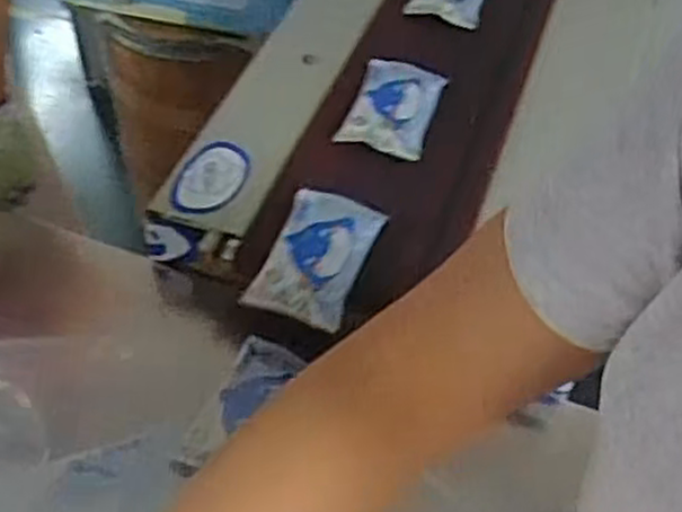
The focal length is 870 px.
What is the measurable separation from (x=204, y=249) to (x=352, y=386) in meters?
0.497

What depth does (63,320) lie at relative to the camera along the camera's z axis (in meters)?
1.365

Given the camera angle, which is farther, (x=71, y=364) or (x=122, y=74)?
(x=122, y=74)

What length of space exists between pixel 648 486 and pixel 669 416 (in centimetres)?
2.2

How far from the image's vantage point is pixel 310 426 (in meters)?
0.373

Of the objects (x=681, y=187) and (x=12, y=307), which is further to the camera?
(x=12, y=307)

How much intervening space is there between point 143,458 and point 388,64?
0.516 metres

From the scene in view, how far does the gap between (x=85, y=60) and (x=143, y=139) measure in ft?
2.294

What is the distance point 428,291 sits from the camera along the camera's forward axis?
0.376m

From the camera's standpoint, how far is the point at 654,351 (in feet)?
0.917

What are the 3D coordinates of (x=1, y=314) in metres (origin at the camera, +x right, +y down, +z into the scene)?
(-0.475, 0.081, 1.225)

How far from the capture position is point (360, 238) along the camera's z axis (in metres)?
0.805

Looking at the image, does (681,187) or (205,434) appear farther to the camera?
(205,434)

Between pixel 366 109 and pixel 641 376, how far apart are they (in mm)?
665

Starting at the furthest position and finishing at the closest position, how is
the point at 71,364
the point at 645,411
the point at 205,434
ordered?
the point at 71,364, the point at 205,434, the point at 645,411

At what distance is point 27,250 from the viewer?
1.138 meters

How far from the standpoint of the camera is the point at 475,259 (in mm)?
369

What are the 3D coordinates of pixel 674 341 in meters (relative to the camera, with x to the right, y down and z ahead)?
(0.105, 0.027, 0.273)

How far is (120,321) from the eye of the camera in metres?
1.411

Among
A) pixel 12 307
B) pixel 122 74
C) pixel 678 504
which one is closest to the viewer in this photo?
pixel 678 504

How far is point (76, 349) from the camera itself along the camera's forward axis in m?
1.405

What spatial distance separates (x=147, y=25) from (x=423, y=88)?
71.8 cm

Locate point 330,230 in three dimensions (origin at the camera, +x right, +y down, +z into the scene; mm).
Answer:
(-9, -24, 803)
